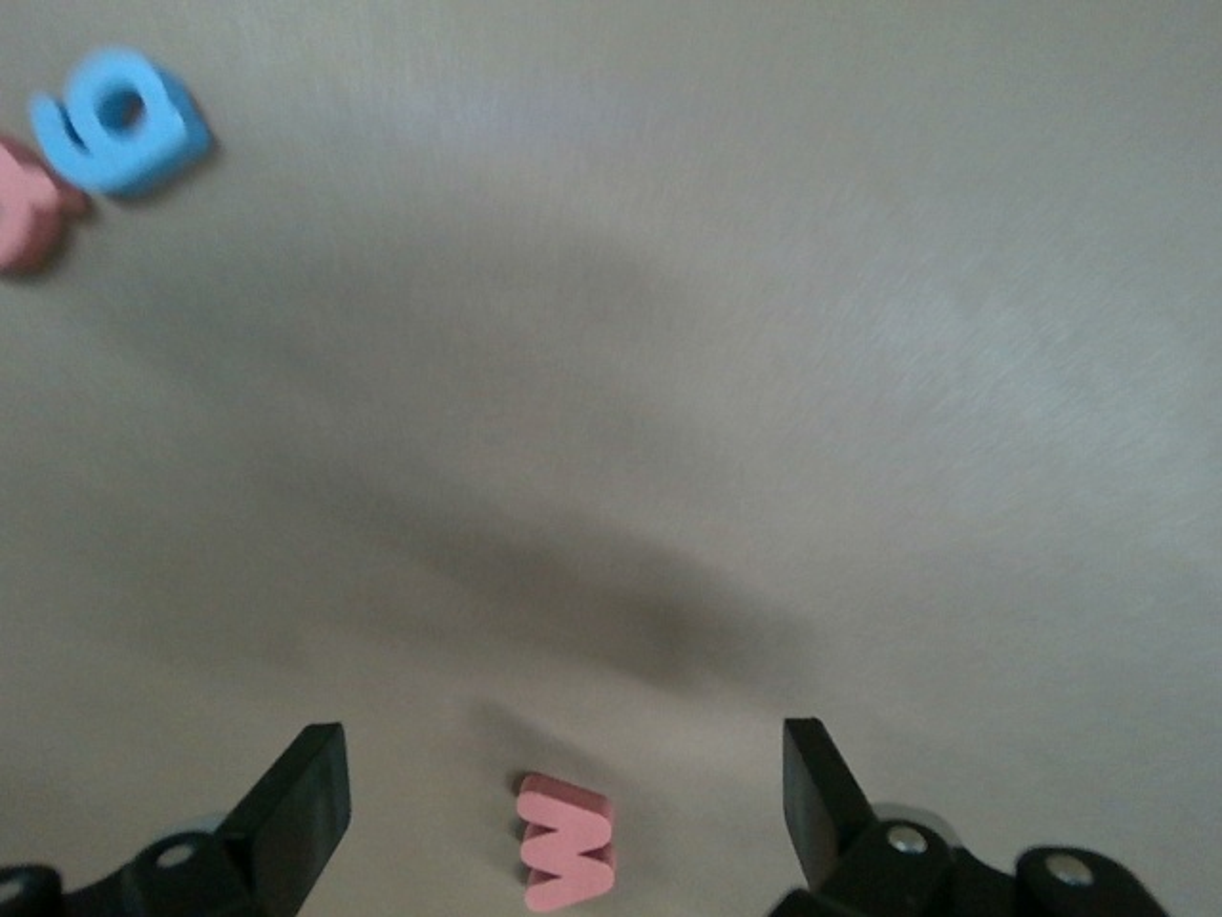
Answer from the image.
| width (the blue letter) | 3 centimetres |
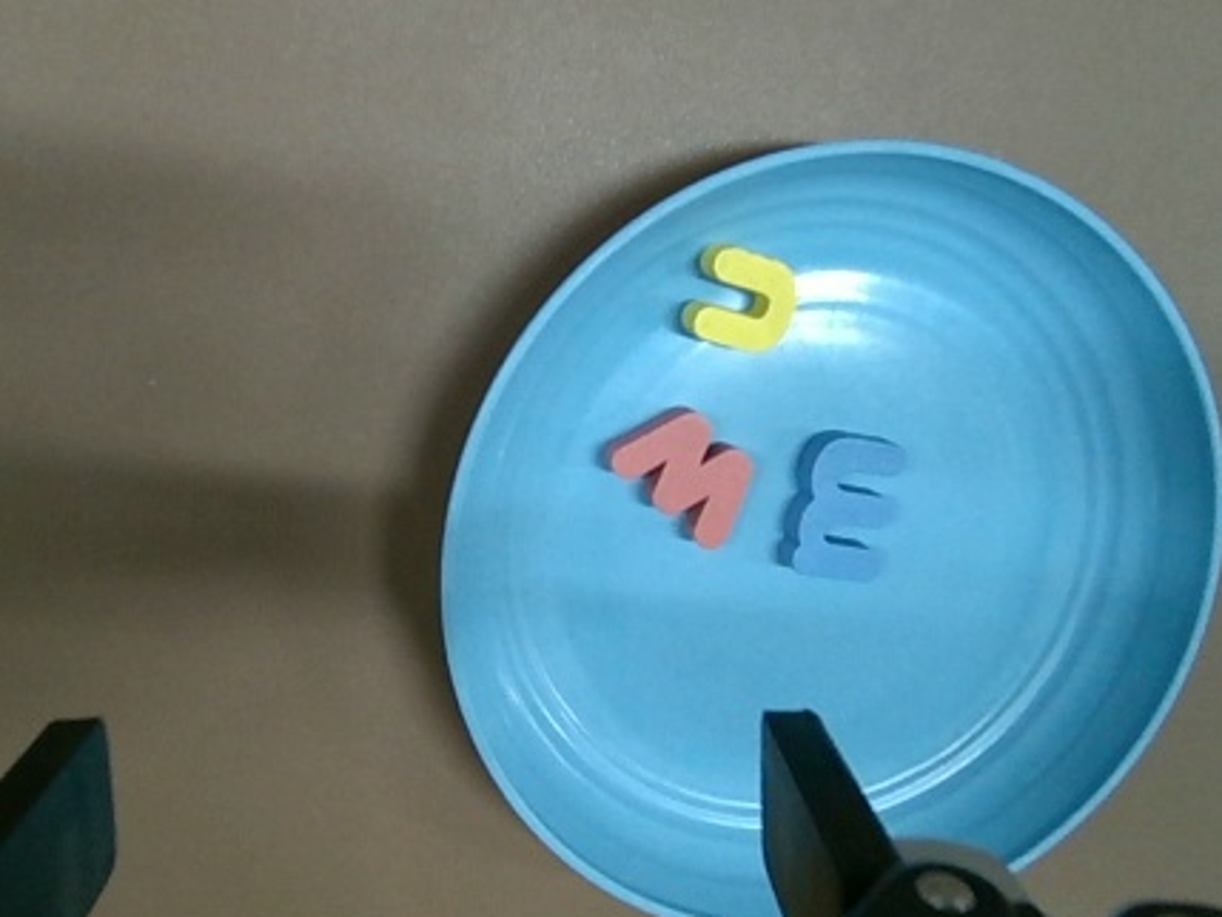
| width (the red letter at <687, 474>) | 2 centimetres |
